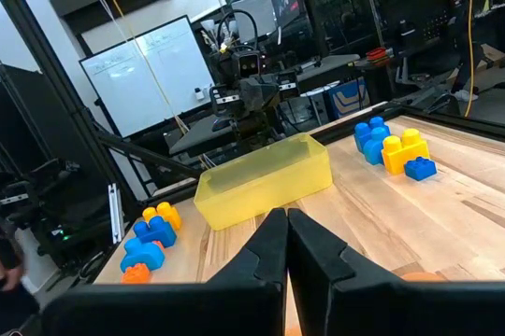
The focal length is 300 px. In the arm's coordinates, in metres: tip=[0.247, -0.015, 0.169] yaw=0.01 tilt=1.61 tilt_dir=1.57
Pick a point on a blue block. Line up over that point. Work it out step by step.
Blue block: at (419, 168)
Where the gripper would land: below the image
Gap right in the image ~ 0.181 m
Gap up in the image ~ 0.333 m
Image right, in the arm's axes = (cos(yaw), sin(yaw)) = (cos(0.01), sin(0.01)) = (1.000, 0.010)
Image up, in the arm's axes = (-sin(yaw), cos(yaw)) = (-0.010, 1.000)
Move = gap right * image right + gap up * image up = 0.181 * (1.000, 0.010) + 0.333 * (-0.010, 1.000) = (0.178, 0.335) m
Target = tip + move = (0.247, -0.015) + (0.178, 0.335) = (0.425, 0.320) m
Length of the move = sqrt(0.178**2 + 0.335**2) = 0.379 m
Lined up before moving (within 0.02 m)? 0.379 >= 0.02, so no
